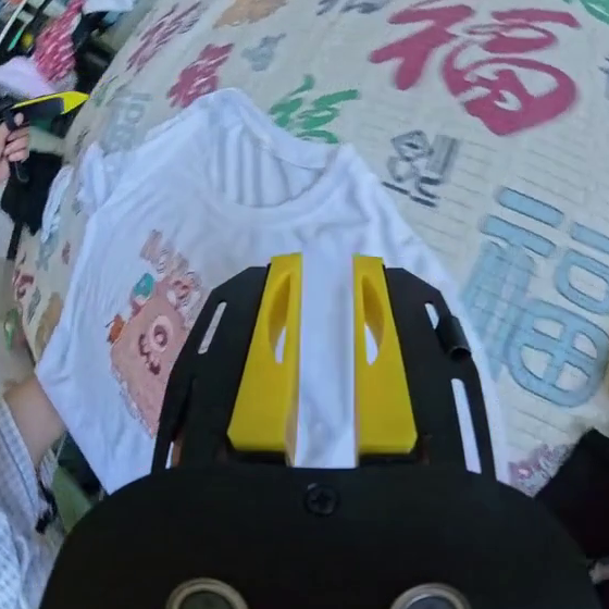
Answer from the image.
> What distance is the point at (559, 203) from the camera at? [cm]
17.8 centimetres
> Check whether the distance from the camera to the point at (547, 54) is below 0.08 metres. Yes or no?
No
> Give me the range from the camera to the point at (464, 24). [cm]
20.4 centimetres
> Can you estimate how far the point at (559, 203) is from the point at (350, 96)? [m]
0.218 metres
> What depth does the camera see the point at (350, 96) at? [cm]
25.7 centimetres
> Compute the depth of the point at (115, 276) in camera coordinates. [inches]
16.0 inches
